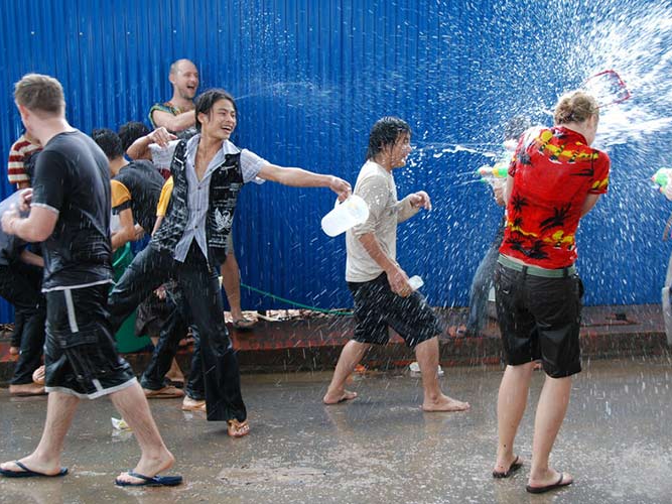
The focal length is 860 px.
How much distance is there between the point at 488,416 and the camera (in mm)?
5339

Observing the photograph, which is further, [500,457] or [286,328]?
[286,328]

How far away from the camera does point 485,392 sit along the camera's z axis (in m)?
5.95

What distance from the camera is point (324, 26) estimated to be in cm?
778

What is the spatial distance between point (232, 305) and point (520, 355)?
3.69 meters

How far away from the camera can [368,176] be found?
17.4 ft

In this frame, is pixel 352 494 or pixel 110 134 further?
pixel 110 134

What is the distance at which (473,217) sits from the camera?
7.99 m

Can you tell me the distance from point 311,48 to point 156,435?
4488 mm

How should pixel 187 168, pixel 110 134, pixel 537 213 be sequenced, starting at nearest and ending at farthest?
pixel 537 213 < pixel 187 168 < pixel 110 134

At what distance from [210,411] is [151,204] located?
1553mm

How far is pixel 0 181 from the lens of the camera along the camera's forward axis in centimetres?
772

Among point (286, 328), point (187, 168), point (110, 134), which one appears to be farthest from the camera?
point (286, 328)

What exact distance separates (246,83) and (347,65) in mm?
923

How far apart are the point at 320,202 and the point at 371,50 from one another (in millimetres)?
1448

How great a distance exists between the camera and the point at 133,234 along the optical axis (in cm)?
592

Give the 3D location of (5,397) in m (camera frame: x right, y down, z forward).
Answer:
(-2.35, 1.03, 6.25)

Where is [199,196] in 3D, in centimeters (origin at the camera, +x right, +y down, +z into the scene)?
(-75, -31, 481)

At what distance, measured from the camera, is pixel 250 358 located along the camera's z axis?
22.4 feet

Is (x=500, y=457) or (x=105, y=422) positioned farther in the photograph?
(x=105, y=422)

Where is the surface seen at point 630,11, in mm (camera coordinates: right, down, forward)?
(2795, -2284, 8099)

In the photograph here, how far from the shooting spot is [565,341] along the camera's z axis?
3.97 meters

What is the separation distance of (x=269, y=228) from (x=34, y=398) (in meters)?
2.66
